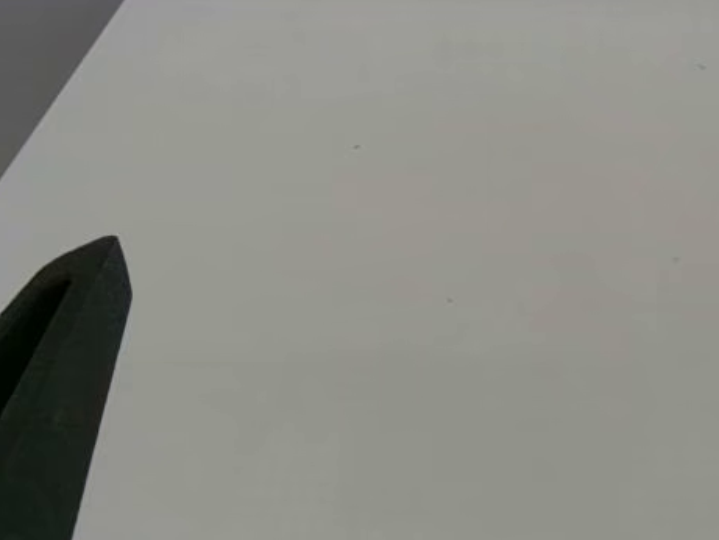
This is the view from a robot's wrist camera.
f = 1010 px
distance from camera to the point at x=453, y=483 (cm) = 35.4
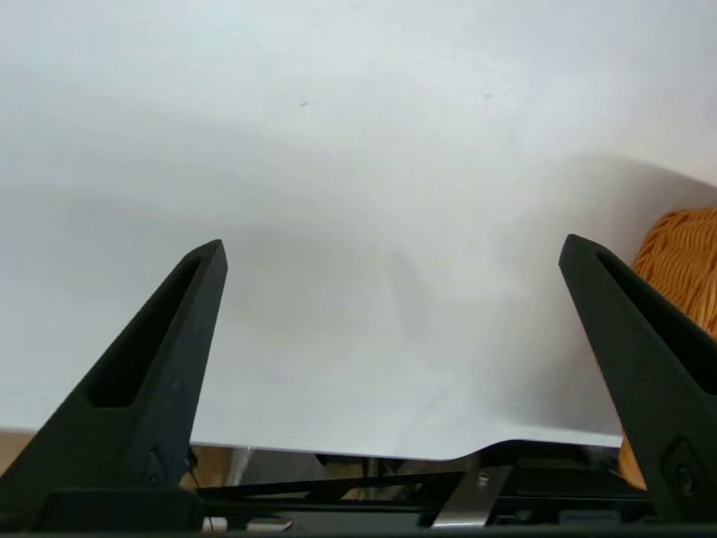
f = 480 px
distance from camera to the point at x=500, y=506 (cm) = 41.9
